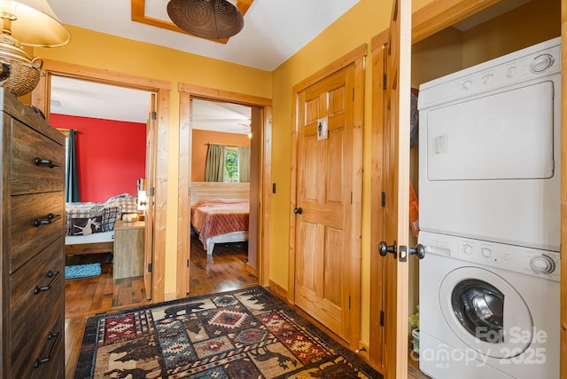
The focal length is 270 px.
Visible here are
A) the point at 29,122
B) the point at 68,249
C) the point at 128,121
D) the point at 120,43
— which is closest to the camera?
the point at 29,122

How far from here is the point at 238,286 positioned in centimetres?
316

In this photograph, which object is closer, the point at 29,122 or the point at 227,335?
the point at 29,122

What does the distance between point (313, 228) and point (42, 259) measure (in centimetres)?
186

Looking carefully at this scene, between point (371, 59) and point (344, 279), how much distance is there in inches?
63.2

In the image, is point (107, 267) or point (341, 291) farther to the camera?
point (107, 267)

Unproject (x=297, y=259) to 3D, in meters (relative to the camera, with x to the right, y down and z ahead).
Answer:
(0.13, 0.69, 2.67)

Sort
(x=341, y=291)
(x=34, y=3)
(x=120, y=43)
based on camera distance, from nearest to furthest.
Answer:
(x=34, y=3), (x=341, y=291), (x=120, y=43)

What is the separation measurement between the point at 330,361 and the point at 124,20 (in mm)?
3095

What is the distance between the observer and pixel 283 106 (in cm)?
303

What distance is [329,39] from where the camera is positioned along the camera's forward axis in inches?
91.8

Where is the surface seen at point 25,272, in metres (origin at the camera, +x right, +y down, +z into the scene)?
(-0.81, 0.26, 0.85)

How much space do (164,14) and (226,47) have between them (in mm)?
647

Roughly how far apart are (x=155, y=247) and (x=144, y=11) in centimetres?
207

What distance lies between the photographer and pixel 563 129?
33.2 inches

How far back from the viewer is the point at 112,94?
4.32 metres

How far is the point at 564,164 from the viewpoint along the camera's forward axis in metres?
0.84

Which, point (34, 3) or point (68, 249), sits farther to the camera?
point (68, 249)

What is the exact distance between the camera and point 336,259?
220cm

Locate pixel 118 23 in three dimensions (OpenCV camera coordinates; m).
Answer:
(-1.42, -1.42, 2.34)

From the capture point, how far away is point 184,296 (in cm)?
280

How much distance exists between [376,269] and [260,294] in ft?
5.02

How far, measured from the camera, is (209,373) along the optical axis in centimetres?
166
